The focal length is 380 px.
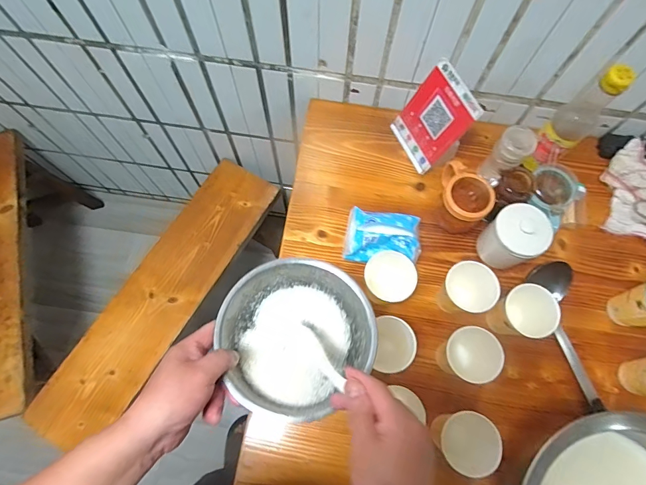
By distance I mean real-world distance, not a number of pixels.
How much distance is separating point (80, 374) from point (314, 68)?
871 mm

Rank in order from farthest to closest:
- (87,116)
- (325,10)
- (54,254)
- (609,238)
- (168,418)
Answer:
(54,254), (87,116), (609,238), (325,10), (168,418)

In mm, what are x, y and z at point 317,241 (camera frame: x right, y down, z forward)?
(-10, -2, 707)

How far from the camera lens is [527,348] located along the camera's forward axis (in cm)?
62.9

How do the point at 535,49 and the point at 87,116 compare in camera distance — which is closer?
the point at 535,49

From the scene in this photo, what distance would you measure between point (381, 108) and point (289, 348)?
1.814 ft

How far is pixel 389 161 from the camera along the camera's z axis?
765 millimetres

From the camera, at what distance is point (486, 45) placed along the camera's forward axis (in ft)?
2.032

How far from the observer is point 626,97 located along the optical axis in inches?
26.82

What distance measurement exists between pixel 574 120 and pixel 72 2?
0.890 metres

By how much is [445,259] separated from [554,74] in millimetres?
366

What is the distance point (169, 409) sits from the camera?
0.343m

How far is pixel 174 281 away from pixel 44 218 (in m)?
0.778

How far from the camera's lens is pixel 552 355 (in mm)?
635

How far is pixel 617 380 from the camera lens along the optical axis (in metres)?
0.624

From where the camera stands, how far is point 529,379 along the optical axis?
630 millimetres

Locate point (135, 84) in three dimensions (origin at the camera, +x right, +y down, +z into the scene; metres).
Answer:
(-0.423, -0.356, 0.863)

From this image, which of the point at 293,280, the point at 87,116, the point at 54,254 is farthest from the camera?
the point at 54,254

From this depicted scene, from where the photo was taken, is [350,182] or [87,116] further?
[87,116]

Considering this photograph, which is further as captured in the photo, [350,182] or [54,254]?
[54,254]

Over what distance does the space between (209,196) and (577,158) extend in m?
0.874

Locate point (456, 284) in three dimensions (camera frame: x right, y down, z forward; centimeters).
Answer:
(20.2, 6.3, 57.7)

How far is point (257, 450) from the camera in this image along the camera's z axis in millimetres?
598
